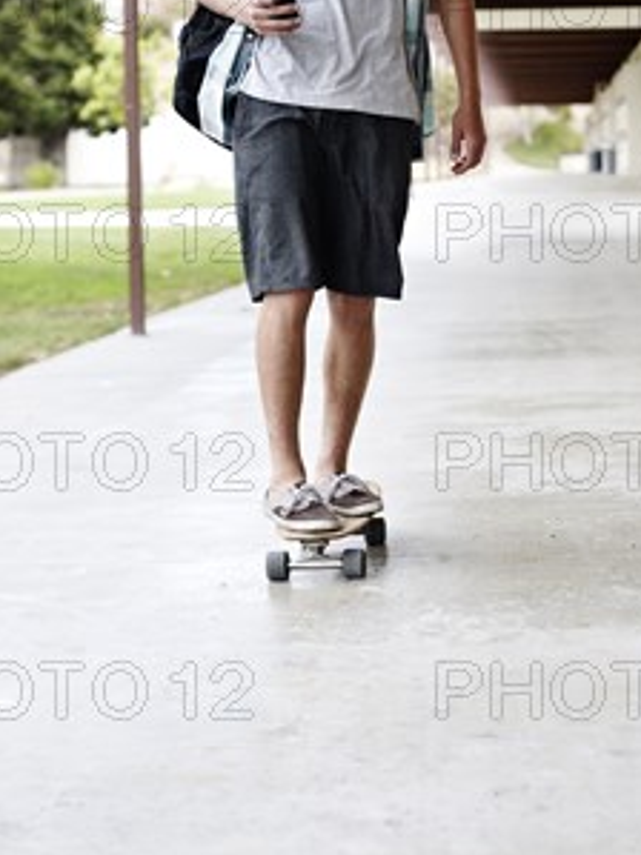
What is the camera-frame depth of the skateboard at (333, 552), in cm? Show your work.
Edge pixels: (264, 559), (386, 544)
True size parallel to the image plane ≈ 24.4 cm
Apparent size = √((386 - 264)² + (559 - 544)²) = 123 px
Focal length ≈ 2180 px
Depth = focal length · true size / apparent size = 2180 · 24.4 / 123 = 432.5 cm
